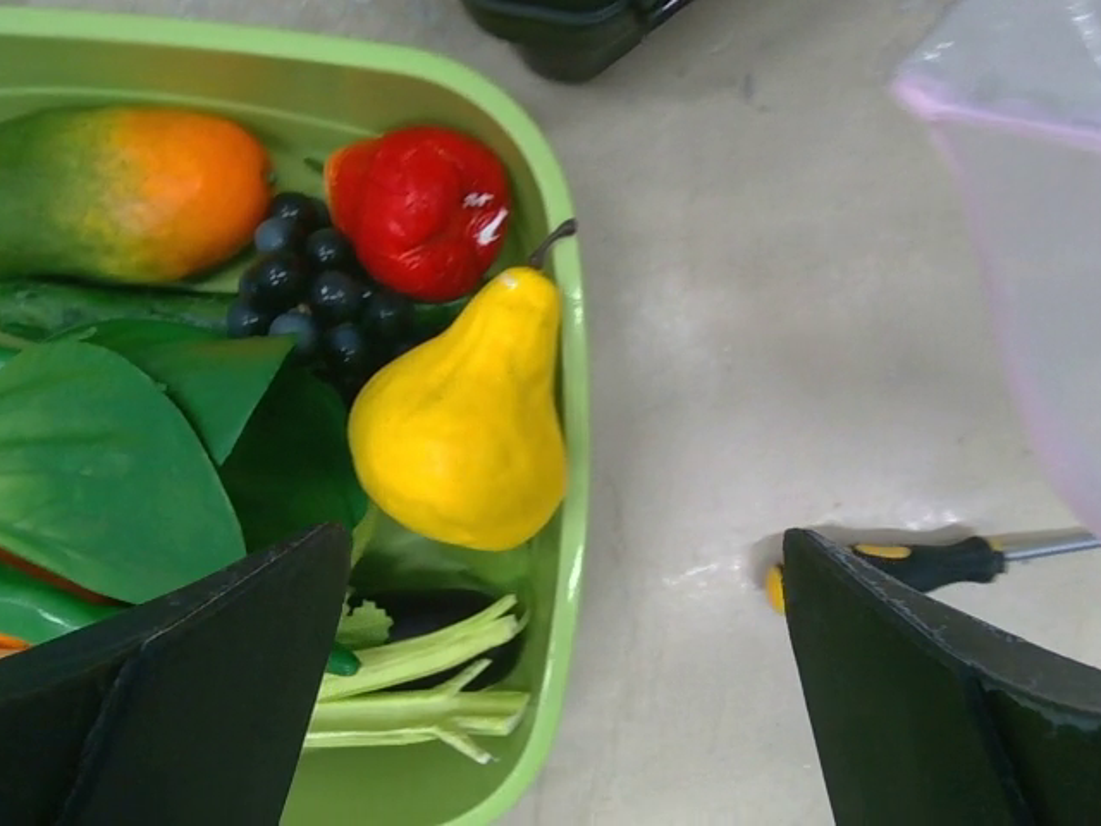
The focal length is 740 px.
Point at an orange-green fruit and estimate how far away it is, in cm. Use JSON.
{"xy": [105, 193], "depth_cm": 25.5}
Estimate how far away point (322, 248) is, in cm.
26.1
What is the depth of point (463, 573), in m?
0.319
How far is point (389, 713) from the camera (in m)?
0.276
